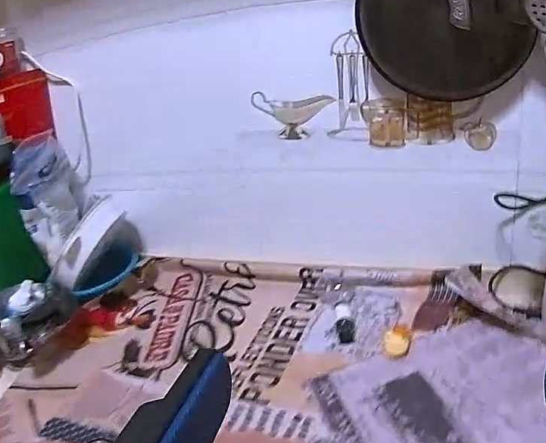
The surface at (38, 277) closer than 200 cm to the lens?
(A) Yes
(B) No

A

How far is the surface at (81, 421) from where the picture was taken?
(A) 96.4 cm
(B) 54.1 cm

B

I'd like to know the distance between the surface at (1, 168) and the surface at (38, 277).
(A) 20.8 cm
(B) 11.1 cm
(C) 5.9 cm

A

